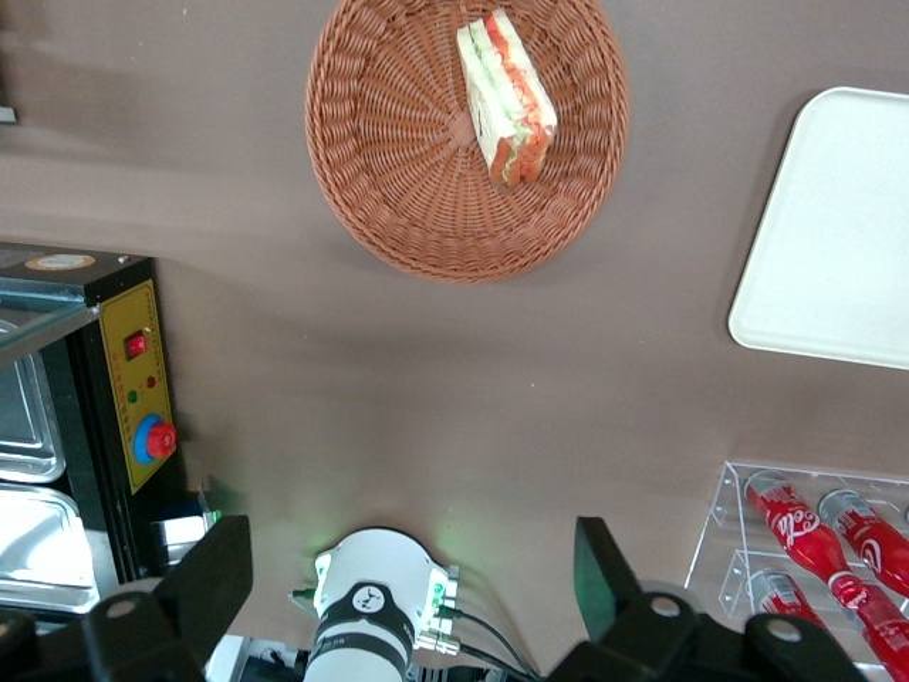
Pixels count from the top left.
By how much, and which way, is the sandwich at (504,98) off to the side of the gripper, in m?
0.052 to the right

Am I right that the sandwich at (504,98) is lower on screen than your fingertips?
no

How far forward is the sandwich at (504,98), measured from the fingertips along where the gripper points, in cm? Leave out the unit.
31.9

